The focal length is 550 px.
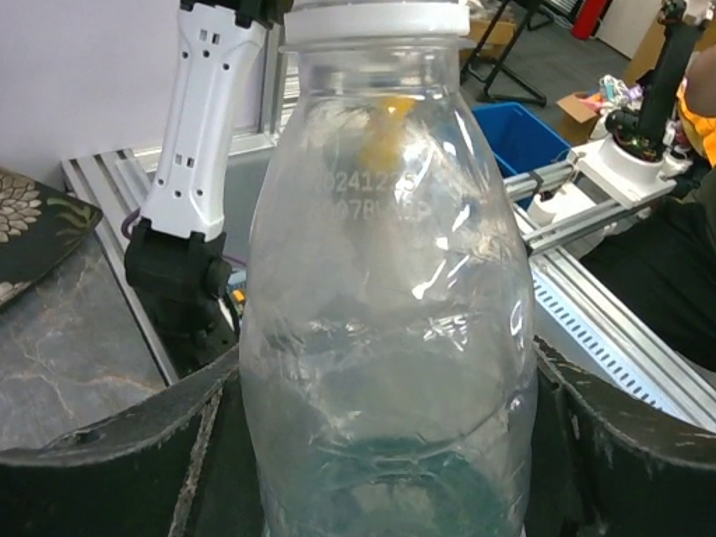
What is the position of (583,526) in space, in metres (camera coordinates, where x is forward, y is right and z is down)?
(0.077, 0.032, 0.037)

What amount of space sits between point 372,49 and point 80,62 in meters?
0.711

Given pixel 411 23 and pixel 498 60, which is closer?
pixel 411 23

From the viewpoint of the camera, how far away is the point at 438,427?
8.6cm

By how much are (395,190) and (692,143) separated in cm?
237.8

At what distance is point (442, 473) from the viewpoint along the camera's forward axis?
0.088 metres

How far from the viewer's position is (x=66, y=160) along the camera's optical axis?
75.4 cm

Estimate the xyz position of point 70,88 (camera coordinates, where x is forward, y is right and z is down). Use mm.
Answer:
(690, -351, -221)

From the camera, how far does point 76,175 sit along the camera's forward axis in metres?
0.739

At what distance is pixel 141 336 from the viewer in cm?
60.2

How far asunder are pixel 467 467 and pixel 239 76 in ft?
1.447

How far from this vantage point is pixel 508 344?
0.091m

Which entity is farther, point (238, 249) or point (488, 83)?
point (488, 83)

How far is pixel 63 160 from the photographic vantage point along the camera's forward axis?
0.753 metres

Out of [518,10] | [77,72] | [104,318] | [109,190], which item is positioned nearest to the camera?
[104,318]

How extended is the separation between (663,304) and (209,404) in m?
1.074

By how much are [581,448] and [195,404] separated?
0.059m

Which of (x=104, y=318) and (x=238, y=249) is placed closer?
(x=104, y=318)

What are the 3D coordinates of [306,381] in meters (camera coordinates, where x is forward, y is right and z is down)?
(0.088, -0.008, 0.018)

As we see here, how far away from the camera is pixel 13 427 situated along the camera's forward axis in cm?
51.3

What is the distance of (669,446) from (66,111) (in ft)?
2.595

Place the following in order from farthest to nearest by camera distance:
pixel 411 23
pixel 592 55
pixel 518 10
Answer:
pixel 592 55 > pixel 518 10 > pixel 411 23

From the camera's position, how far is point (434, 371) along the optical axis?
85 mm
